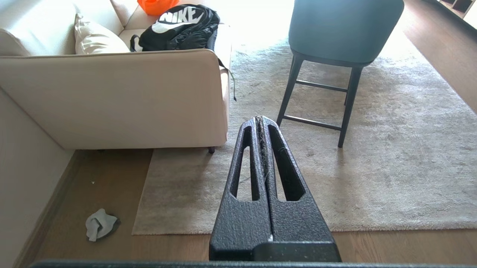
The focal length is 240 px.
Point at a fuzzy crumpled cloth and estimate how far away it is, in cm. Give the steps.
Position in the image: (99, 225)
Endpoints: (94, 213), (106, 235)
Apparent size = sqrt((106 - 94)**2 + (235 - 213)**2) = 25 px
Physical size ~ 11.3 cm
Distance = focal length * physical size / apparent size = 240 * 11.3 / 25 = 108.5 cm
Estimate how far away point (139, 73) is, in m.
0.859
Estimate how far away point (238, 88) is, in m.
1.674
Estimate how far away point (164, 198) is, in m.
1.175
